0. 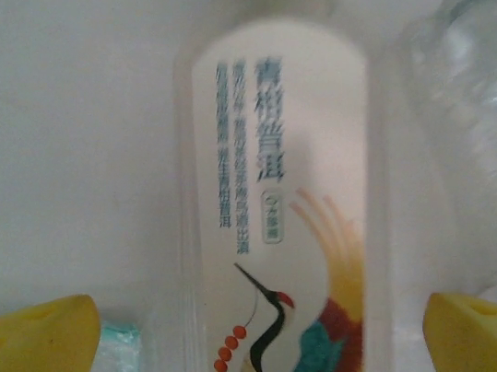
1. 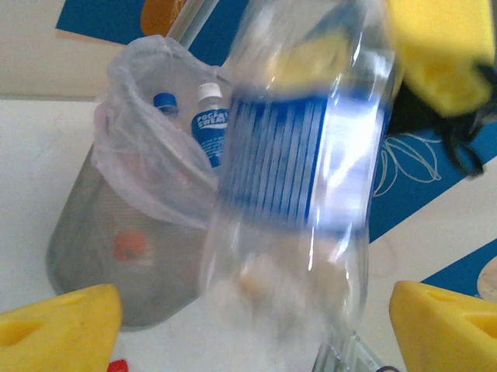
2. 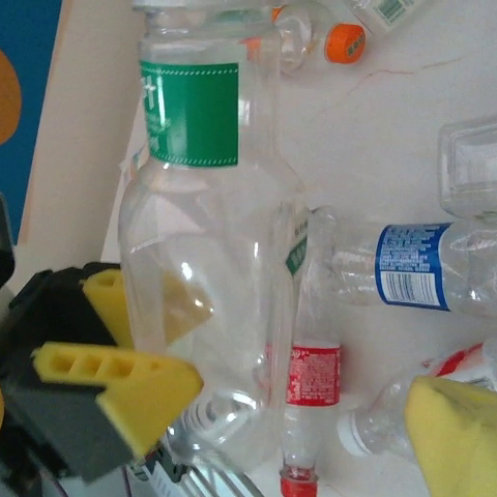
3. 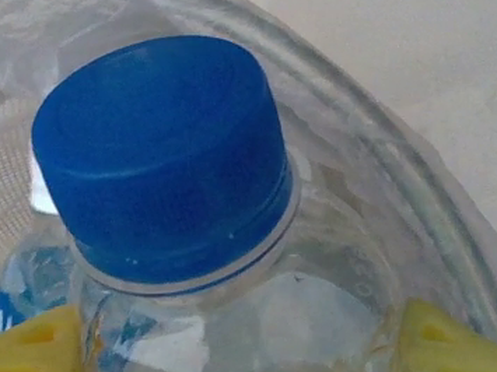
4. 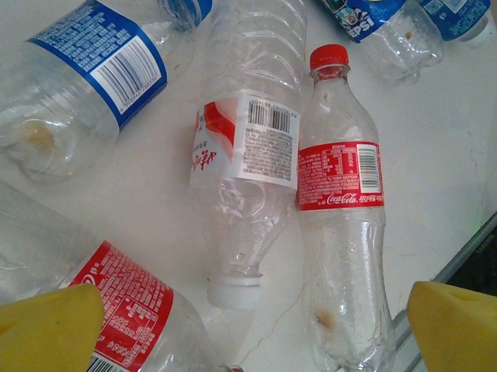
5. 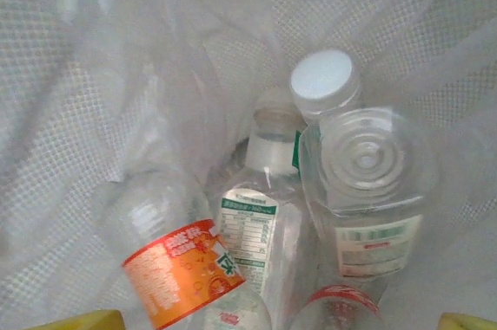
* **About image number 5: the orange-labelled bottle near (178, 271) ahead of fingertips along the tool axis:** 66 millimetres
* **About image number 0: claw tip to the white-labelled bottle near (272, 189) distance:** 35 millimetres
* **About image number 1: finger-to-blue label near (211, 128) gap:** 264 millimetres
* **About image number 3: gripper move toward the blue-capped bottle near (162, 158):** left: 10 millimetres / up: 37 millimetres / back: 2 millimetres
